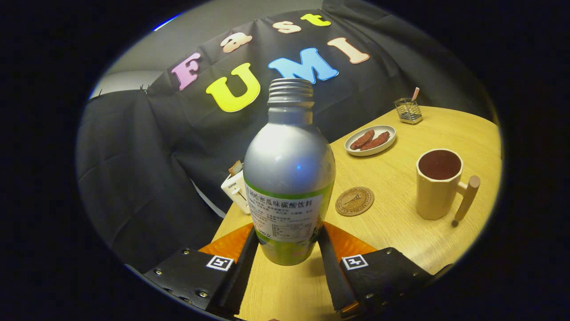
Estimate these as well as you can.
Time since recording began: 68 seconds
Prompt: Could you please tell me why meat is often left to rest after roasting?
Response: Resting helps the meat hold on to its juices when it is cut.

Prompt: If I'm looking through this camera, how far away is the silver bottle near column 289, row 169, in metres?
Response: 0.073 m

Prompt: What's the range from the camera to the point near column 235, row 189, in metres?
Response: 0.436 m

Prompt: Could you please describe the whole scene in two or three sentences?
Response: A gripper with orange-tipped fingers and black-and-white markers is at a silver bottle with a green and white label above a light wooden table. Around it are a mug, a round coaster, a plate with reddish-brown food-like items, and a small wire holder. Behind the table, colourful letters are fixed to a black cloth.

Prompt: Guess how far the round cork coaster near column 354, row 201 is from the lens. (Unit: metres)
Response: 0.285 m

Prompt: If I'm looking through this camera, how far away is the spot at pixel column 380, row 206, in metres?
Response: 0.231 m

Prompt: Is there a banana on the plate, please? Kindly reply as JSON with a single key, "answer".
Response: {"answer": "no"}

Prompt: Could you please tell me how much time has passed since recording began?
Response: 68 seconds

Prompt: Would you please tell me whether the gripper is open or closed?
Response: The gripper is partly open, with its fingers on either side of the bottle.

